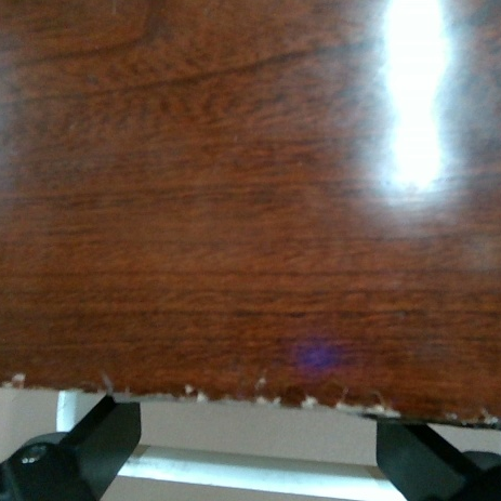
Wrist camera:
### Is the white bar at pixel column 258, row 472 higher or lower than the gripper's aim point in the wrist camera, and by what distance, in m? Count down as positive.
+0.015

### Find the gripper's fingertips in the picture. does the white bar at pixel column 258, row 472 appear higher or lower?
lower

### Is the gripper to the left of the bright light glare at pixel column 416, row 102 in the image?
yes

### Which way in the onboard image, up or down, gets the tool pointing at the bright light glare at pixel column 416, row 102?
up

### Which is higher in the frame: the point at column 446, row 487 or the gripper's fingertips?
the gripper's fingertips

